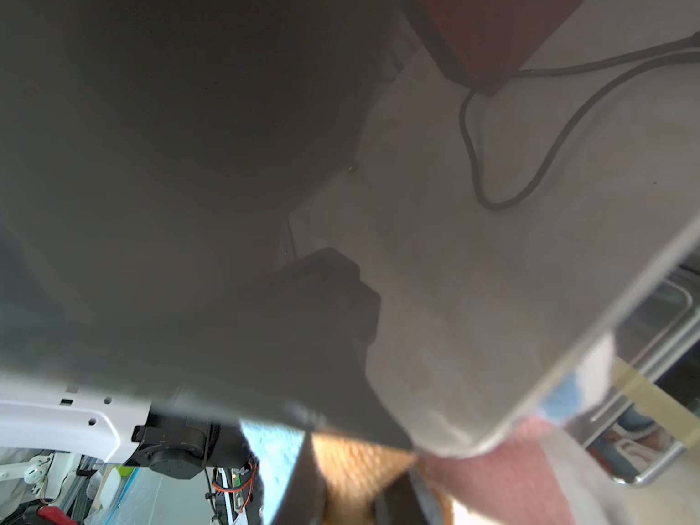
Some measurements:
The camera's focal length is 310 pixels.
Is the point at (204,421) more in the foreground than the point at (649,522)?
No

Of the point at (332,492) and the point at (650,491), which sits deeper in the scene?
In terms of distance to the camera, between the point at (332,492) and the point at (650,491) the larger belongs to the point at (650,491).

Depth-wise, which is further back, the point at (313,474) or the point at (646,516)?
Of the point at (313,474) and the point at (646,516), the more distant from the viewpoint is the point at (646,516).

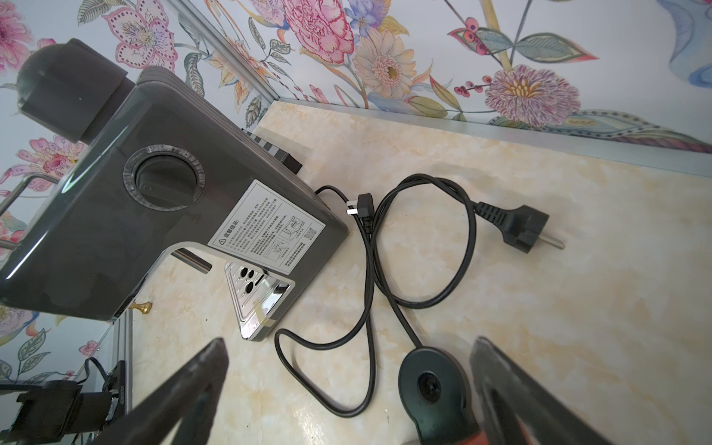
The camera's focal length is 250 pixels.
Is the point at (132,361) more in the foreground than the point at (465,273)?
No

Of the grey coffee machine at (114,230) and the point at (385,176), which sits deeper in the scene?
In terms of distance to the camera, between the grey coffee machine at (114,230) and the point at (385,176) the larger belongs to the point at (385,176).

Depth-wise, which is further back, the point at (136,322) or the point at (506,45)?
Of the point at (136,322) and the point at (506,45), the more distant from the viewpoint is the point at (136,322).

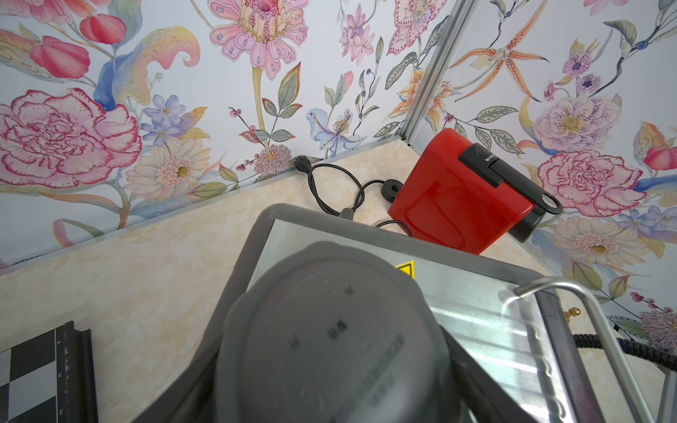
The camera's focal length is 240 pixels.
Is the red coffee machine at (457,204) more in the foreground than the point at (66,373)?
No

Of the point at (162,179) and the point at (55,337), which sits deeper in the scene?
In terms of distance to the camera, between the point at (162,179) and the point at (55,337) the larger belongs to the point at (162,179).

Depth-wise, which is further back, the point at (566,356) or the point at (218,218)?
Of the point at (566,356) and the point at (218,218), the more distant from the viewpoint is the point at (218,218).

